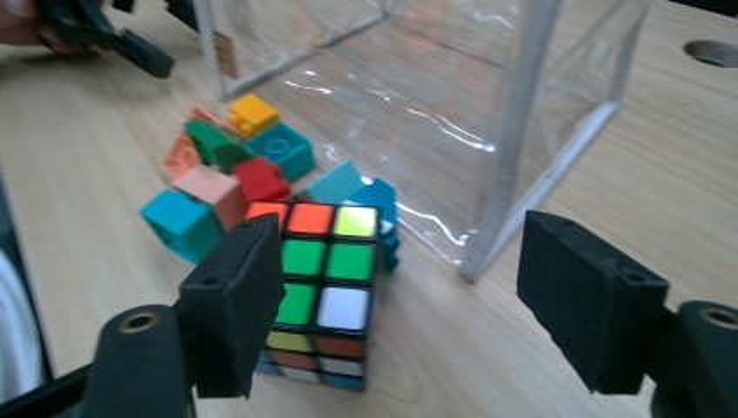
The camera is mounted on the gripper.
What's the length of the vector from the bricks at (x=235, y=161) to the bag at (x=470, y=96)?
Answer: about 7.5 inches
Out of the bricks at (x=235, y=161) and the cube at (x=322, y=279), which is closer in?
Answer: the cube
Tell me the distance between the camera and the point at (x=357, y=234).
Answer: about 5.9 inches
The bag at (x=470, y=96) — depth?
Answer: about 11.9 inches
From this vantage point, how far off is the point at (x=376, y=399)?
Answer: about 6.4 inches
For this image, determine the depth of the point at (x=462, y=333).
Answer: about 7.1 inches
am i right that the point at (x=568, y=232) is further from camera than the point at (x=138, y=328)
Answer: yep
